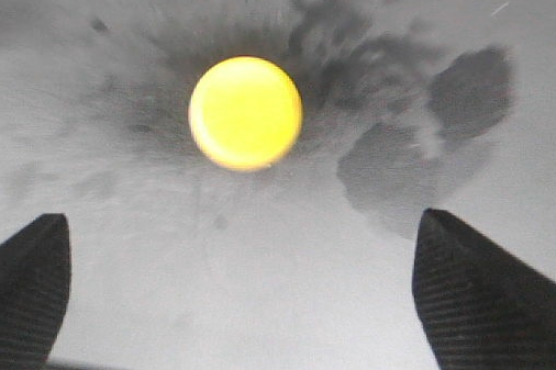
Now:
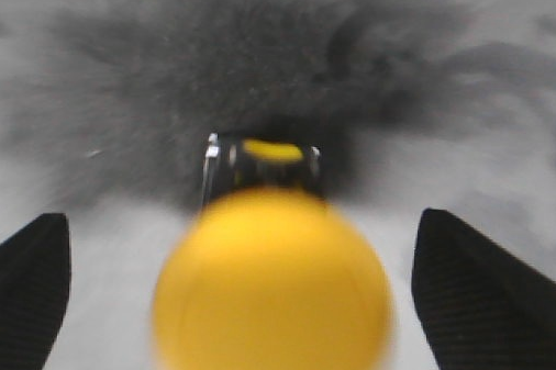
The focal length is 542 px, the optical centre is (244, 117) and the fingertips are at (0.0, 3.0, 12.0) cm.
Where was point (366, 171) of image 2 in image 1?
[310, 117]
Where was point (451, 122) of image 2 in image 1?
[362, 82]
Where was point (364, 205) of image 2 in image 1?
[310, 138]
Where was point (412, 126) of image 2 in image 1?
[339, 86]
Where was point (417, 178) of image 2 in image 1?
[343, 119]
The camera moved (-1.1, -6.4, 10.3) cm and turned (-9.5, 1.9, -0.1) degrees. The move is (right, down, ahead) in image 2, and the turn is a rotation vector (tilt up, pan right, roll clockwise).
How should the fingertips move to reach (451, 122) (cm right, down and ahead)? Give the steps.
Match in image 1: (362, 82)
Lens distortion: small
With the camera's turn undone = (362, 82) rotated by (9.5, -1.9, 0.1) degrees = (346, -9)
Shift in y = -9 − 122 = -131 px
Pixels from centre = -9 − 117 = -126 px
Depth = (focal length × move down − pixels from centre × move ahead) / shift = (542 × (-6.4) − (-126) × 10.3) / (-131) = (-3468.8 − (-1297.8)) / (-131) = -2171 / (-131) = 16.6 cm
Right of the camera = (x − centre x) × depth / focal length = (451 − 244) × 16.6 / 542 = 6.3 cm
Down from the camera = (y − centre y) × depth / focal length = (122 − 117) × 16.6 / 542 = 0.2 cm
Offset = (right, down, depth) − fingertips = (6.3, 0.2, 16.6) − (0.0, 3.0, 12.0) = (6.3, -2.8, 4.6) cm
If I closed now, would that point be between the fingertips? no
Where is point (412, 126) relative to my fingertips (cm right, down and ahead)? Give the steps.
Match in image 1: (339, 86)
Lens distortion: small
With the camera's turn undone = (339, 86) rotated by (9.5, -1.9, 0.1) degrees = (323, -5)
Shift in y = -5 − 126 = -131 px
Pixels from centre = -5 − 117 = -122 px
Depth = (focal length × move down − pixels from centre × move ahead) / shift = (542 × (-6.4) − (-122) × 10.3) / (-131) = (-3468.8 − (-1256.6)) / (-131) = -2212.2 / (-131) = 16.9 cm
Right of the camera = (x − centre x) × depth / focal length = (412 − 244) × 16.9 / 542 = 5.2 cm
Down from the camera = (y − centre y) × depth / focal length = (126 − 117) × 16.9 / 542 = 0.3 cm
Offset = (right, down, depth) − fingertips = (5.2, 0.3, 16.9) − (0.0, 3.0, 12.0) = (5.2, -2.7, 4.9) cm
If I closed now, would that point be between the fingertips? no
